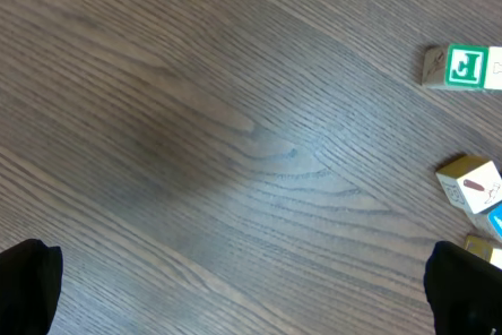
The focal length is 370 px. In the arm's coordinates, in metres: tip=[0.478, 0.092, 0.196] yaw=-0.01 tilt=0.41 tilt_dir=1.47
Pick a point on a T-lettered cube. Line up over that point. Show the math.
T-lettered cube: pixel (470, 180)
Where the gripper would land: (219, 163)
Gap right in the image ~ 0.186 m
Gap up in the image ~ -0.008 m
Image right, in the arm's axes = (cos(yaw), sin(yaw)) = (cos(-0.01), sin(-0.01)) = (1.000, -0.010)
Image up, in the arm's axes = (-sin(yaw), cos(yaw)) = (0.010, 1.000)
Move = gap right * image right + gap up * image up = 0.186 * (1.000, -0.010) + (-0.008) * (0.010, 1.000) = (0.186, -0.010) m
New position = tip + move = (0.478, 0.092) + (0.186, -0.010) = (0.664, 0.082) m
Length of the move = sqrt(0.186**2 + (-0.010)**2) = 0.186 m
Lined up to begin with (within 0.02 m)? 0.186 >= 0.02, so no
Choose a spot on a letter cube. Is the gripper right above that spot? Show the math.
Letter cube: pixel (462, 67)
Where the gripper would land: (219, 163)
Gap right in the image ~ 0.175 m
Gap up in the image ~ 0.075 m
Image right, in the arm's axes = (cos(yaw), sin(yaw)) = (cos(-0.01), sin(-0.01)) = (1.000, -0.010)
Image up, in the arm's axes = (-sin(yaw), cos(yaw)) = (0.010, 1.000)
Move = gap right * image right + gap up * image up = 0.175 * (1.000, -0.010) + 0.075 * (0.010, 1.000) = (0.176, 0.073) m
New position = tip + move = (0.478, 0.092) + (0.176, 0.073) = (0.654, 0.165) m
Length of the move = sqrt(0.176**2 + 0.073**2) = 0.191 m
Lined up (within 0.02 m)? 0.191 >= 0.02, so no
